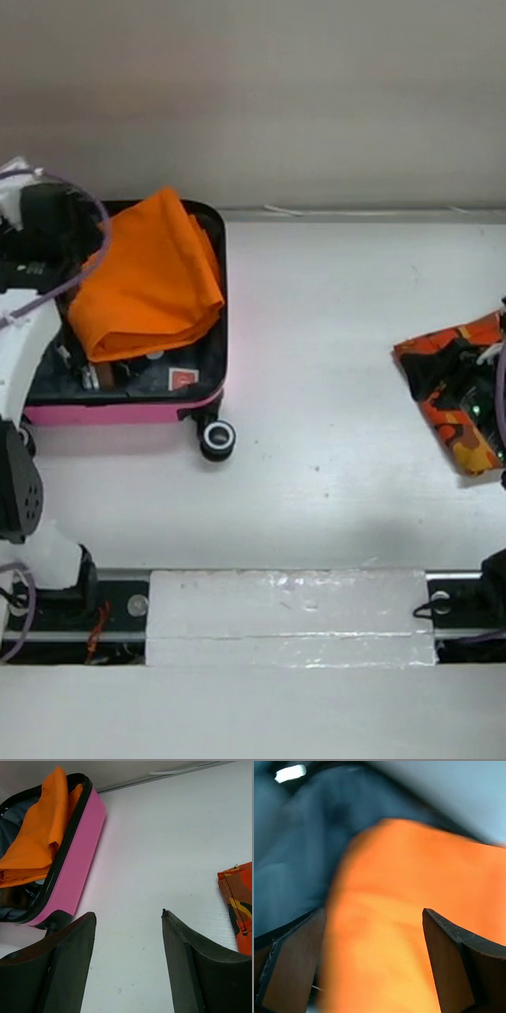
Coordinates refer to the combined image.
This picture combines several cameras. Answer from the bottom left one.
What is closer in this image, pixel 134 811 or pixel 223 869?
pixel 223 869

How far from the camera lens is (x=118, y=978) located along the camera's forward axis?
1.207 ft

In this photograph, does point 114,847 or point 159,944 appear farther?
point 114,847

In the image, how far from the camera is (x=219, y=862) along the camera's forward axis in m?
0.38

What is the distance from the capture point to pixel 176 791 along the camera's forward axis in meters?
0.52

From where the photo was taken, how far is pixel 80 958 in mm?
108

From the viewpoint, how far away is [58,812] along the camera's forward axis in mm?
476

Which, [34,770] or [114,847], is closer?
[114,847]

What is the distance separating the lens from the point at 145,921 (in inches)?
15.51

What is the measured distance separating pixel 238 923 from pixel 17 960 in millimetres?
302

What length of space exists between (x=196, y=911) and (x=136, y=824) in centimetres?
28.3

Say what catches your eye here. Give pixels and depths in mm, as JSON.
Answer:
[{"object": "luggage", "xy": [74, 861], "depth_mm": 463}]

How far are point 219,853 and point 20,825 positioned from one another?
647mm

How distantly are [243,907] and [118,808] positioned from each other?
44.0 cm

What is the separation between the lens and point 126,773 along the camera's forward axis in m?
0.64

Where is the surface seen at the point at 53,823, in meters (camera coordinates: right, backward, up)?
(-0.157, -0.458, 0.139)

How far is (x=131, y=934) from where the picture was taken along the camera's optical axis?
0.40 meters

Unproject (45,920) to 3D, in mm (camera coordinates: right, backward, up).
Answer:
(-162, -425, -68)
